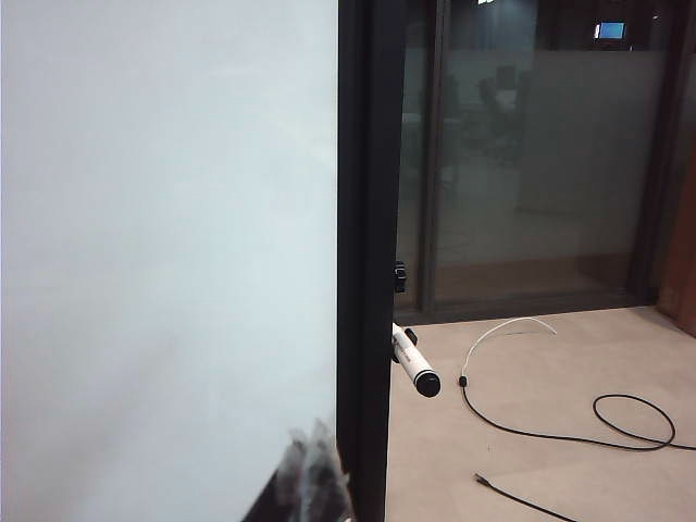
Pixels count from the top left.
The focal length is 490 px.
Should the hand be moved left or right to match up with the whiteboard at (x=164, y=218)? Answer in JSON.
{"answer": "left"}
Determine if the end effector, advanced 10 cm along its pointing direction, would still be short of the whiteboard at (x=164, y=218). Answer in JSON.
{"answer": true}
Please estimate how far the pen at (x=412, y=362) lies ahead of the gripper tips along its pointing axis. Use centimeters. Answer in JSON.
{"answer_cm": 17.0}
In the left-right direction, how far is the pen at (x=412, y=362) from the fingers (centimeters)? Answer in JSON. Count right as positive.
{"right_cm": 4.2}
